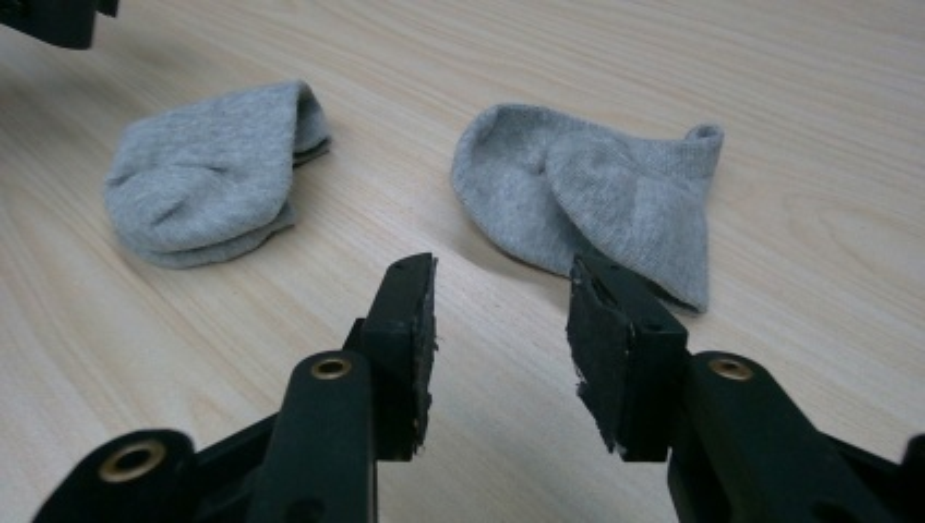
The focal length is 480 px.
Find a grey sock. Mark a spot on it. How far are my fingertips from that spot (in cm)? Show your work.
Where the fingertips would meet: at (499, 288), depth ≈ 11.2 cm
Grey sock: at (572, 190), depth ≈ 14.8 cm
Forward = object depth - fingertip depth = 14.8 - 11.2 = 3.6 cm
Right of the fingertips ≈ 2.6 cm
Down from the fingertips ≈ -2.8 cm
Distance = sqrt(forward^2 + right^2 + down^2) = sqrt(3.6^2 + 2.6^2 + (-2.8)^2) = 5.2 cm
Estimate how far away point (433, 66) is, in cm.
24.5
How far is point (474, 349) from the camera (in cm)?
15.3
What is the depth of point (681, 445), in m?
0.068
